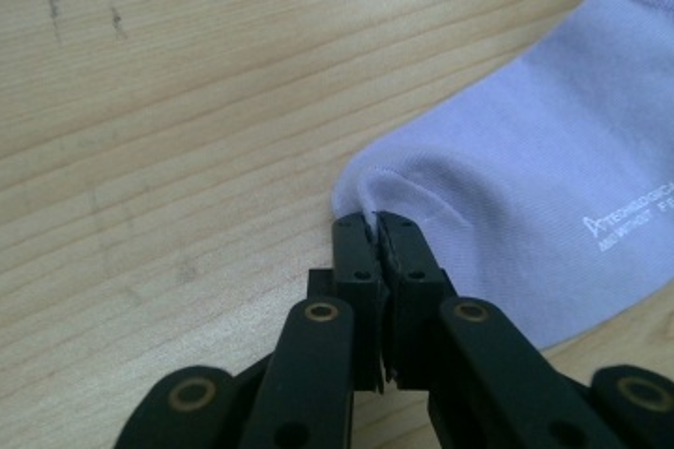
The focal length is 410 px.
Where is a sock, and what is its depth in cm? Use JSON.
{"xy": [553, 174], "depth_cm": 10.4}
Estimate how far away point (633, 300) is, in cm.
11.1
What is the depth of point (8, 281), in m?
0.111
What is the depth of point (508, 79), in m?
0.136
